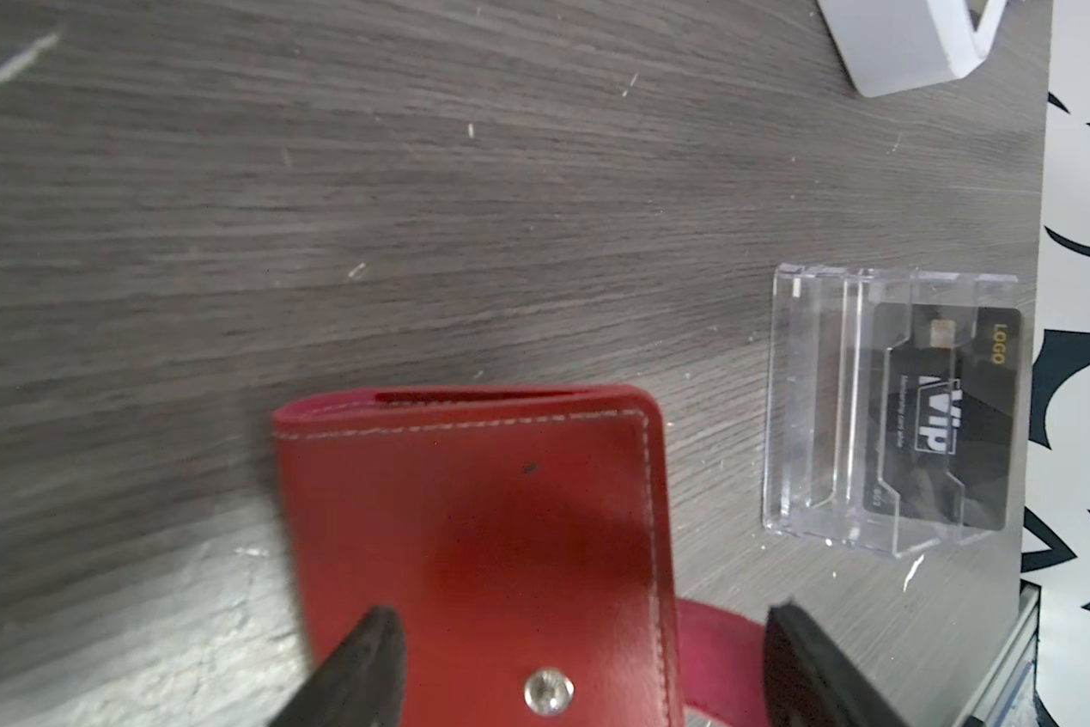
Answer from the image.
The longest measurement of the black VIP credit card is around 3in.
